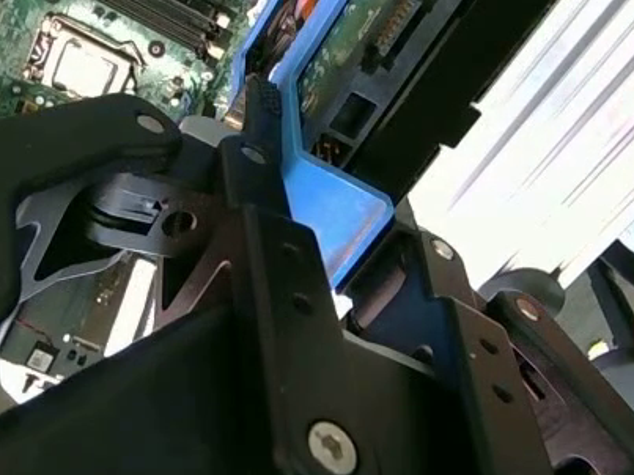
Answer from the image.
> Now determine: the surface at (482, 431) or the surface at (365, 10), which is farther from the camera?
It's the surface at (365, 10).
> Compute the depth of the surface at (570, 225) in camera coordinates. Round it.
Depth: 52 centimeters.
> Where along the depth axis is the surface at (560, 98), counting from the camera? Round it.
Roughly 45 centimeters from the viewpoint.
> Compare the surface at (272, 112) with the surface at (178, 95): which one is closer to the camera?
It looks like the surface at (272, 112) is nearer.
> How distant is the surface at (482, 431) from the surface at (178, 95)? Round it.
I get 38 centimeters.
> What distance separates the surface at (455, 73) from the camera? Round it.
About 13 centimeters.
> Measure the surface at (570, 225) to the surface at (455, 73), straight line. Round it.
approx 43 centimeters
